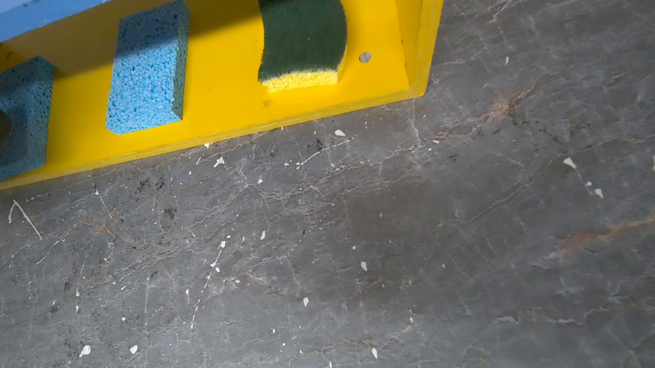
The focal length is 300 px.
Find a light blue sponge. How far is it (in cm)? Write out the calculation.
Location: (148, 71)
Endpoints: (143, 129), (152, 9)
Size in the image = √((152 − 143)² + (129 − 9)²) = 120 px
Real size ≈ 12.1 cm
Distance = focal length × real size / size in the image = 300 × 12.1 / 120 = 30.2 cm
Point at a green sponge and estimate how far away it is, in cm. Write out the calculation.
Location: (304, 19)
Endpoints: (264, 27), (346, 27)
Size in the image = 346 − 264 = 82 px
Real size ≈ 6.8 cm
Distance = focal length × real size / size in the image = 300 × 6.8 / 82 = 24.9 cm
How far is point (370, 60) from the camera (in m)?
0.24
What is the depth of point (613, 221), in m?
0.19
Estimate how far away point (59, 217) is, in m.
0.31
